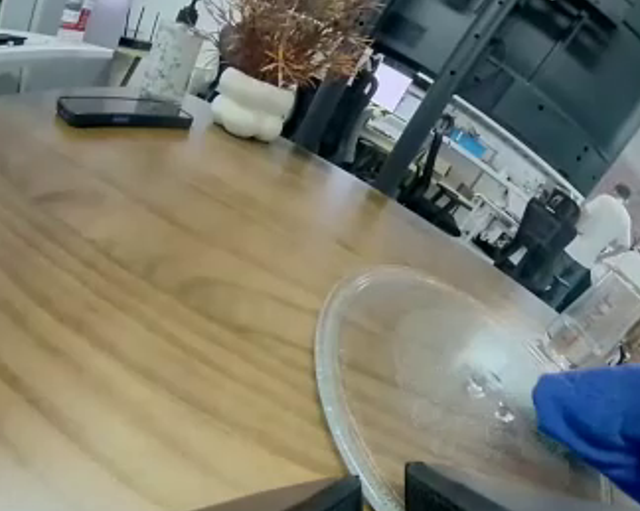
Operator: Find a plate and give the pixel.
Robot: column 419, row 362
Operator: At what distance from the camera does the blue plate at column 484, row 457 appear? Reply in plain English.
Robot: I can't answer that: there isn't a blue plate in the photo.
